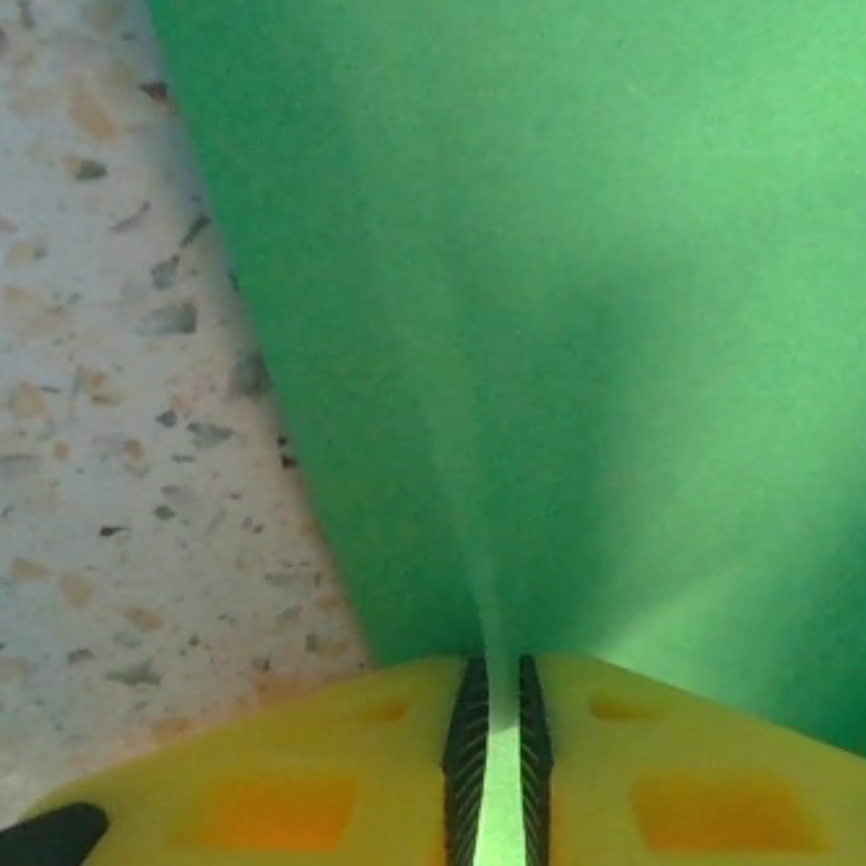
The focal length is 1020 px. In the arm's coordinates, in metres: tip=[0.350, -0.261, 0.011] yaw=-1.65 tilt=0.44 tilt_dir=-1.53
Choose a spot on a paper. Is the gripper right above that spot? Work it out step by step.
Paper: at (768, 230)
Spot straight below the gripper: (494, 696)
Gap right in the image ≈ 0.025 m
Gap up in the image ≈ 0.042 m
Image right, in the arm's axes = (cos(yaw), sin(yaw)) = (cos(-1.65), sin(-1.65)) = (-0.079, -0.997)
Image up, in the arm's axes = (-sin(yaw), cos(yaw)) = (0.997, -0.079)
Move = gap right · image right + gap up · image up = 0.025 · (-0.079, -0.997) + 0.042 · (0.997, -0.079) = (0.040, -0.028) m
Goal = tip + move = (0.350, -0.261) + (0.040, -0.028) = (0.390, -0.289) m
Distance to move = √(0.040² + (-0.028)²) = 0.049 m
Lined up (within 0.02 m)? 0.049 ≥ 0.02, so no
